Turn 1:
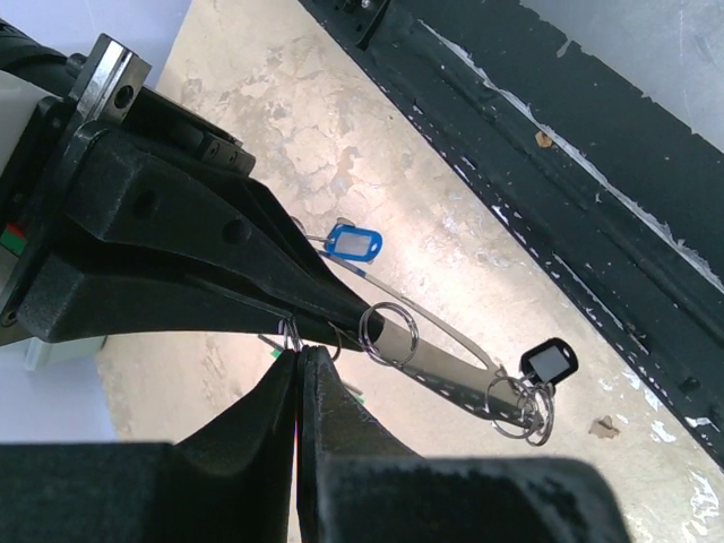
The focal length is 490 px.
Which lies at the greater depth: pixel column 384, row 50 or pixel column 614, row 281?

Pixel column 384, row 50.

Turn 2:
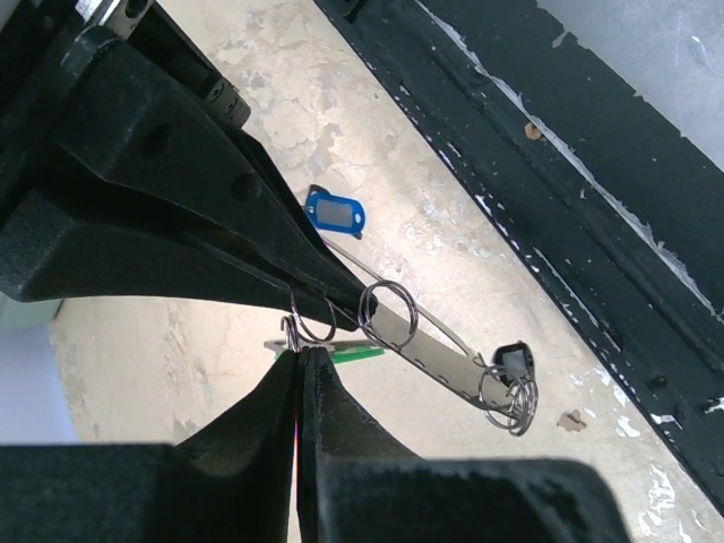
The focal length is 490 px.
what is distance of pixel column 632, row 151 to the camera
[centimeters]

Around 28.9 cm.

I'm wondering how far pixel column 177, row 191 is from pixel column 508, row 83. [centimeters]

Around 29.0 cm.

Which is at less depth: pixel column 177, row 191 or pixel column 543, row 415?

Pixel column 177, row 191.

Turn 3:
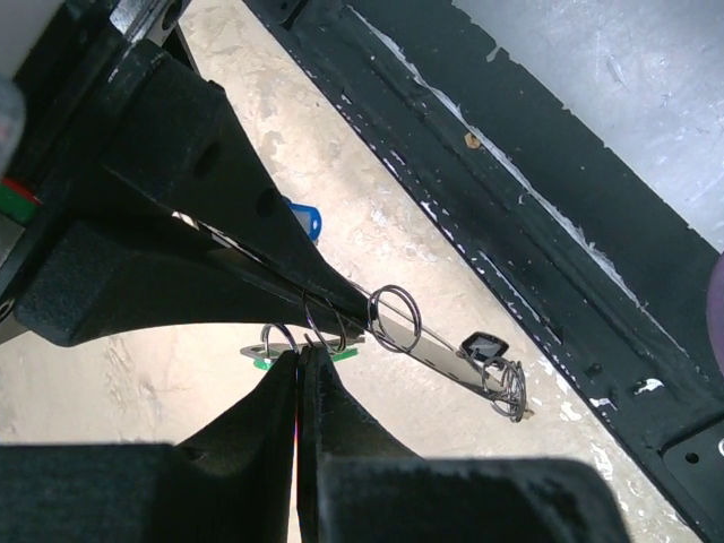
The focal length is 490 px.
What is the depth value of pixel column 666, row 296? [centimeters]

Around 29.0 cm.

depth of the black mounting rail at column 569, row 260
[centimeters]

Around 31.5 cm.

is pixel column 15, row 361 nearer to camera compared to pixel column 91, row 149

No.

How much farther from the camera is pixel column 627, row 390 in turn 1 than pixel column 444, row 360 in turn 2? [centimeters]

12.7 cm.

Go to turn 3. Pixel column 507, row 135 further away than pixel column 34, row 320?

Yes.

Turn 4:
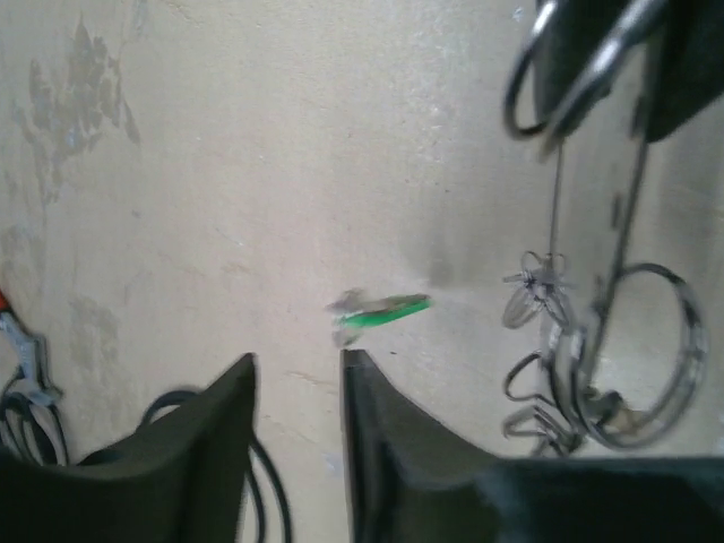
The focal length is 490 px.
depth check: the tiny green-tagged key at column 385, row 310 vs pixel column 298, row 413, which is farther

Pixel column 298, row 413.

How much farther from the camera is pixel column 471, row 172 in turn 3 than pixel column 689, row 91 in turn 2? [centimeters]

6.8 cm.

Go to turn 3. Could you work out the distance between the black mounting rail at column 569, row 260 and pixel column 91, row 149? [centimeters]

Around 29.7 cm.

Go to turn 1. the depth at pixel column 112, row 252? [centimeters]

Around 12.0 cm.

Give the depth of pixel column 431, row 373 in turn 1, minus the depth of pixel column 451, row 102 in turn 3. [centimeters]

-16.8 cm.

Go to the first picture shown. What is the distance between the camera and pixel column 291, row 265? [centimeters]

Around 15.5 cm.

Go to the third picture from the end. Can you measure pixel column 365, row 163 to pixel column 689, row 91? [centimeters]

Around 22.1 cm.

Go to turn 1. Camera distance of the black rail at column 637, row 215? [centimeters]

Around 29.2 cm.

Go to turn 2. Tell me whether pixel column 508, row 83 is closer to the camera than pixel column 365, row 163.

Yes.

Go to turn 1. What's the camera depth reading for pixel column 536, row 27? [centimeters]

Around 33.0 cm.

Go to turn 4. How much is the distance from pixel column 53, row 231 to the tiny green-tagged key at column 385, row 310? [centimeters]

Around 35.2 cm.

